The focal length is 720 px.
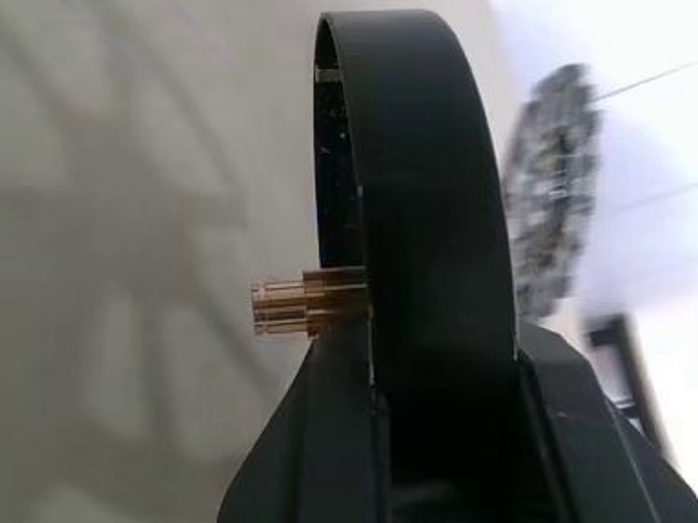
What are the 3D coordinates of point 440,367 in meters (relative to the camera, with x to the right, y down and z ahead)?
(0.009, 0.010, 0.070)

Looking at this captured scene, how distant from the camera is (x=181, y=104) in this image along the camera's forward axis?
15.3 centimetres

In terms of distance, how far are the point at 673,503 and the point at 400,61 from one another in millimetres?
53

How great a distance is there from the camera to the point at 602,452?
63mm

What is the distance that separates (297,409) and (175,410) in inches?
2.22

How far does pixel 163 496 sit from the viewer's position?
0.112 meters

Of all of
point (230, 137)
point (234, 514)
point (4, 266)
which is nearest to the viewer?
point (234, 514)

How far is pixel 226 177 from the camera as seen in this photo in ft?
0.526

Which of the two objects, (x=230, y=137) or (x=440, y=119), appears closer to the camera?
(x=440, y=119)

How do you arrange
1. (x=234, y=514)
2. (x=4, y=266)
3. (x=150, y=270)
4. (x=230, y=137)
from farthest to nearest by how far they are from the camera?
(x=230, y=137), (x=150, y=270), (x=4, y=266), (x=234, y=514)

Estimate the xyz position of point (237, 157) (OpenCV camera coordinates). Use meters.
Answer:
(-0.025, -0.024, 0.167)

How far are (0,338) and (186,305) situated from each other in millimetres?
41

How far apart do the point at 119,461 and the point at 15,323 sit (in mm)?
26

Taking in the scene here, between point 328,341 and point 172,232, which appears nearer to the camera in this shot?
point 328,341

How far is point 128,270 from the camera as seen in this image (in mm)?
122

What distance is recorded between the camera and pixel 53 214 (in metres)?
0.111

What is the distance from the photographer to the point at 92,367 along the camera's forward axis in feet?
0.354

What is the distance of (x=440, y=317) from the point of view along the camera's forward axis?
0.231ft

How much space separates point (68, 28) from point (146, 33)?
0.024 metres

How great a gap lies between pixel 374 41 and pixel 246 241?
3.27 inches

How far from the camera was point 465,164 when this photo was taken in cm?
7.4

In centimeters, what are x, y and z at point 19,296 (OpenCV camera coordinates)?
(-4.6, 0.5, 10.0)

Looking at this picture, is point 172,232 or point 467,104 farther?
point 172,232
